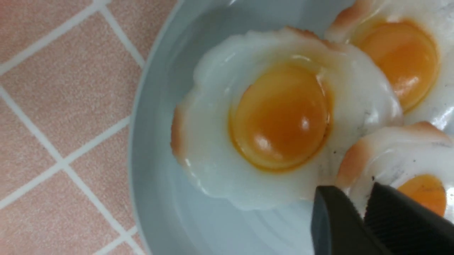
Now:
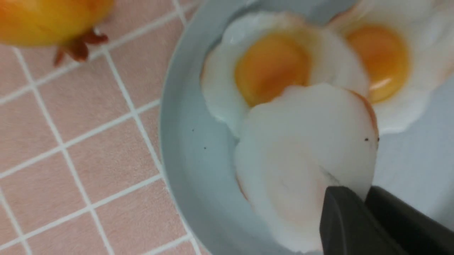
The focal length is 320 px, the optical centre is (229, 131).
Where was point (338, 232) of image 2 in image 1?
on the gripper
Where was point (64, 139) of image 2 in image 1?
out of view
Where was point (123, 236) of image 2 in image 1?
out of view
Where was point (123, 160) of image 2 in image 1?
[63, 230]
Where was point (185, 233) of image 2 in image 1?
out of view
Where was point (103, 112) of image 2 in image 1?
[15, 170]
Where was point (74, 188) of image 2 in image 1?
out of view
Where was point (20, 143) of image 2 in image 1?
out of view
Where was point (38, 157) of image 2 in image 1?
out of view
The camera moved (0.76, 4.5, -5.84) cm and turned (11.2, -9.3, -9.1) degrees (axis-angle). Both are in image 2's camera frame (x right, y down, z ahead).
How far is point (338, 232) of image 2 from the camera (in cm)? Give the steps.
In image 1: it moves with the camera, so can't triangulate
Estimated depth ~ 9.6 cm
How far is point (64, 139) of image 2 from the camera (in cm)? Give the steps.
In image 1: out of view, so can't triangulate
Estimated depth ~ 20.9 cm
